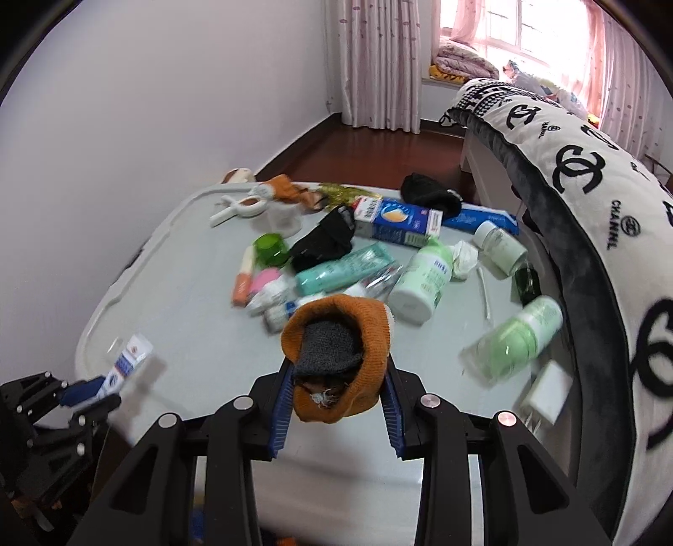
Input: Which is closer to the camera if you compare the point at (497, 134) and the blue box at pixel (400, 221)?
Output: The blue box at pixel (400, 221) sits closer.
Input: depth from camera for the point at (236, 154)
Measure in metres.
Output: The depth is 0.864 m.
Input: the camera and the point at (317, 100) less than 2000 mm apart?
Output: yes
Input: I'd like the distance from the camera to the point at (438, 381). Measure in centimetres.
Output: Maybe 21.0 cm.
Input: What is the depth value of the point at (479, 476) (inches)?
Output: About 5.8 in.
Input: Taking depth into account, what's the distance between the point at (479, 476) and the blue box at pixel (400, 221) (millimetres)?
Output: Just about 286 mm.
